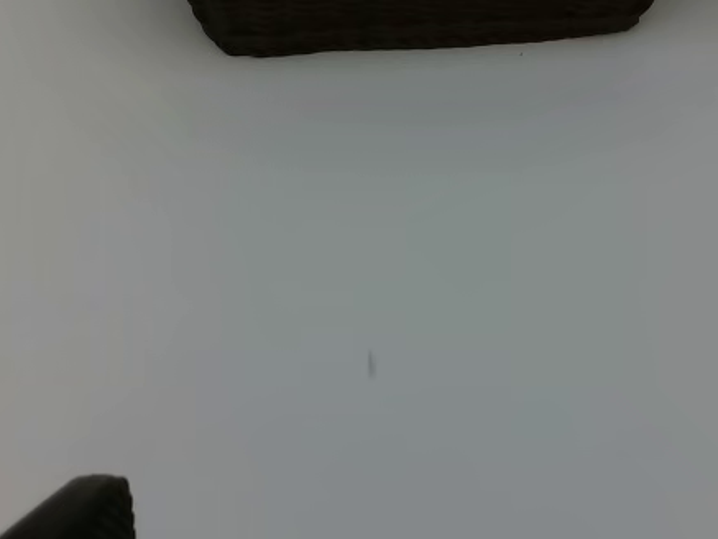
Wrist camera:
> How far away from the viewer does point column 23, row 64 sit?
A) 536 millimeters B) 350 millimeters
A
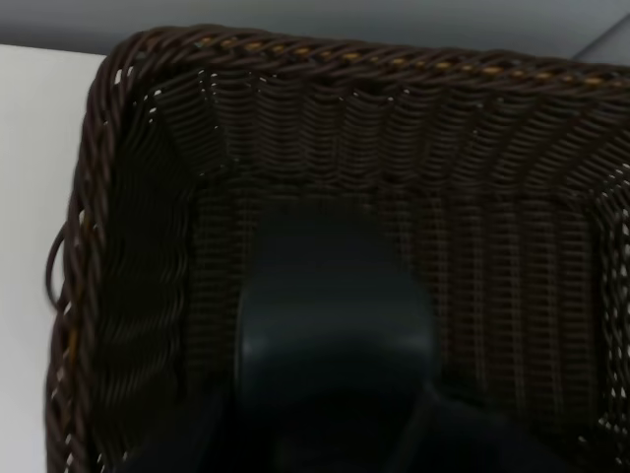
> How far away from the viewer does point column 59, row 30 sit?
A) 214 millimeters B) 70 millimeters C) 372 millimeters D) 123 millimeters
C
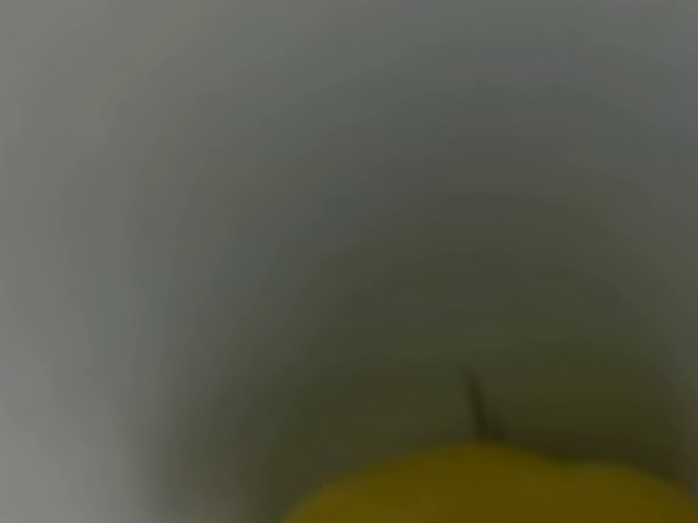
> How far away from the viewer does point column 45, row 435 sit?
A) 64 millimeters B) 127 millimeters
B
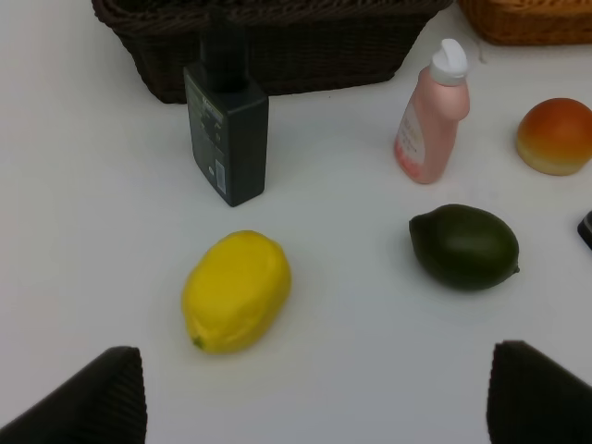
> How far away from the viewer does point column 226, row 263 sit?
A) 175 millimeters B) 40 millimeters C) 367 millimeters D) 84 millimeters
C
